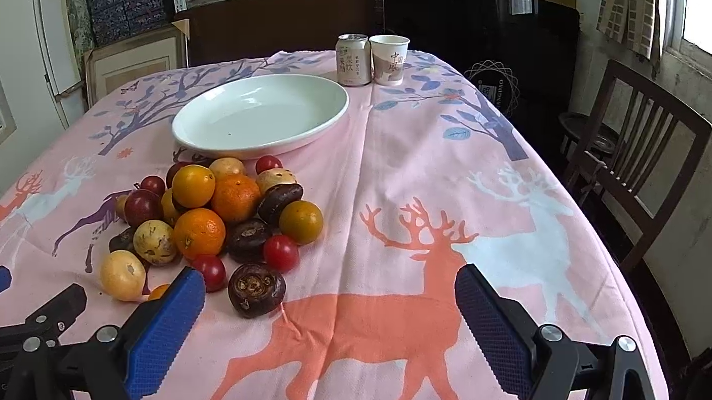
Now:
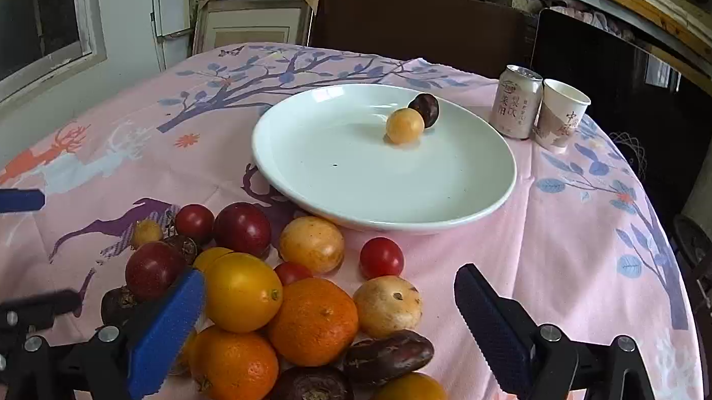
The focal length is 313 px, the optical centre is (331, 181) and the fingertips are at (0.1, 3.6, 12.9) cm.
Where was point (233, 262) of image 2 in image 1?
[186, 169]
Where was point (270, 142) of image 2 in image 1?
[184, 131]
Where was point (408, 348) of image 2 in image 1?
[286, 187]
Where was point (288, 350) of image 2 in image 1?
[225, 209]
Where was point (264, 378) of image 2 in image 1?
[218, 231]
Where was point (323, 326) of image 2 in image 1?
[240, 190]
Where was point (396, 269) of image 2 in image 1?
[277, 167]
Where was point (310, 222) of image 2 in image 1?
[222, 159]
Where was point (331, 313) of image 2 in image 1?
[242, 183]
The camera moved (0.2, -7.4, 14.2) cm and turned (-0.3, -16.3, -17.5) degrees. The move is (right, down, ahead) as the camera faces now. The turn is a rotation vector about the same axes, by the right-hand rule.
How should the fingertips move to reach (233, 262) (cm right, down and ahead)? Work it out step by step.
Match in image 1: (186, 169)
Lens distortion: too large to triangulate
Depth by eye ≈ 13.1 cm
Right of the camera ≈ -4.3 cm
Down from the camera ≈ 3.6 cm
From the fingertips = (right, down, depth) - fingertips = (-4.3, 3.6, 13.1) - (0.1, 3.6, 12.9) = (-4.4, 0.0, 0.2) cm
Would closing now pinch that exact spot? maybe
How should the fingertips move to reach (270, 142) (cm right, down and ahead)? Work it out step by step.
Match in image 1: (184, 131)
Lens distortion: too large to triangulate
Depth by eye ≈ 29.6 cm
Right of the camera = (x - centre x) × depth / focal length = (270 - 331) × 29.6 / 313 = -5.8 cm
Down from the camera = (y - centre y) × depth / focal length = (142 - 181) × 29.6 / 313 = -3.7 cm
From the fingertips = (right, down, depth) - fingertips = (-5.8, -3.7, 29.6) - (0.1, 3.6, 12.9) = (-5.9, -7.3, 16.7) cm
Would closing now pinch that exact spot? no
